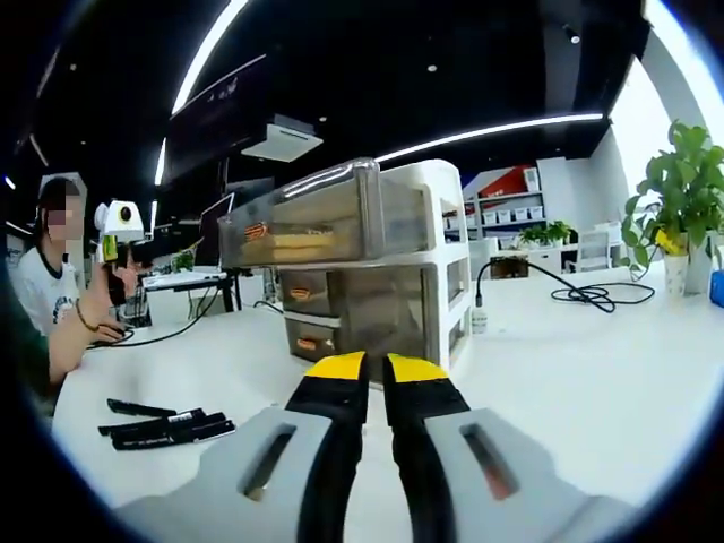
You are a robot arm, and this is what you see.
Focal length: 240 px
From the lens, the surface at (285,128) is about 264.5cm away.
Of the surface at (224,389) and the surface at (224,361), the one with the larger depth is the surface at (224,361).
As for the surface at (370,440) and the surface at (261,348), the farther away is the surface at (261,348).
